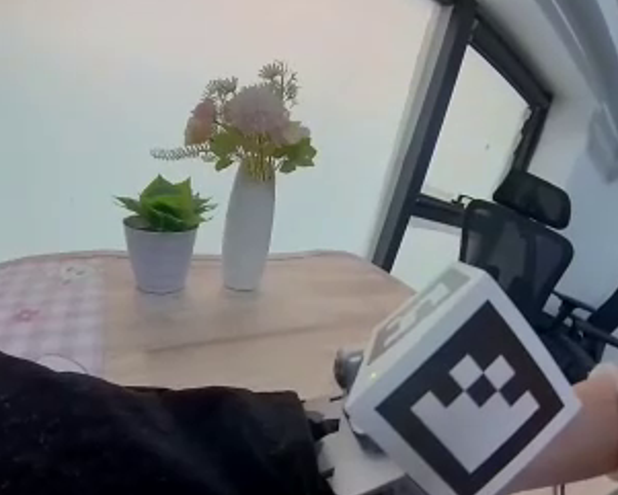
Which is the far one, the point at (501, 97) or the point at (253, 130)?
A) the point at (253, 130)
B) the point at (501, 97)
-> B
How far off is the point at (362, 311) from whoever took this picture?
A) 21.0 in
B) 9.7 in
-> A
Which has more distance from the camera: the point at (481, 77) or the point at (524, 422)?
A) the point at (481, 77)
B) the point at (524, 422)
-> A
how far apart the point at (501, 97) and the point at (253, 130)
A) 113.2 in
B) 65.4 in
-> B
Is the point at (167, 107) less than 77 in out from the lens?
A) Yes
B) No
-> A
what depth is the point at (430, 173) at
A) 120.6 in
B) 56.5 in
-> B
